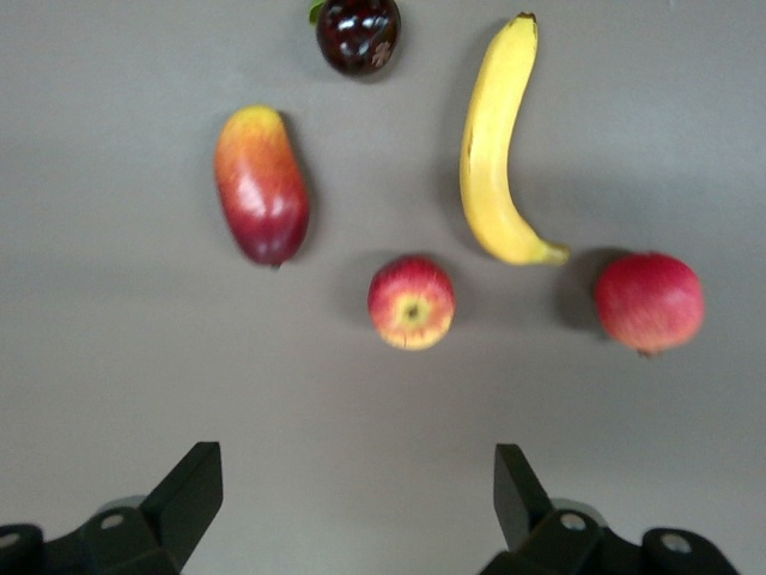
The distance between the lens and the apple at (411, 302) is 35.4 cm.
The left-right offset of the apple at (411, 302) with respect to the end effector is 2.8 cm right.
To reach the banana at (496, 150), the hand has to go right.
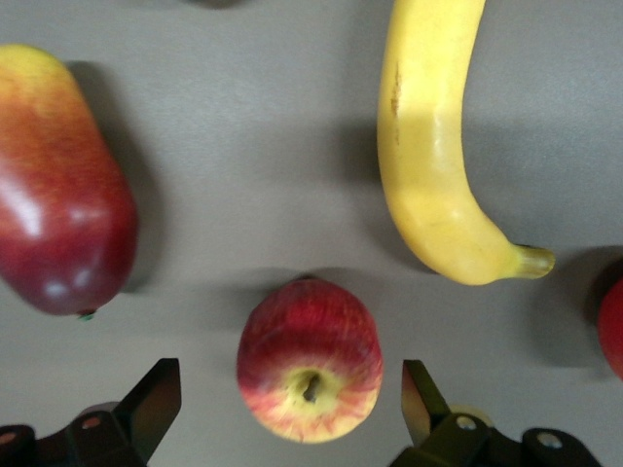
The distance between the lens and the apple at (310, 357) is 15.9 cm.
The left-right offset of the apple at (310, 357) with respect to the end effector is 0.8 cm right.
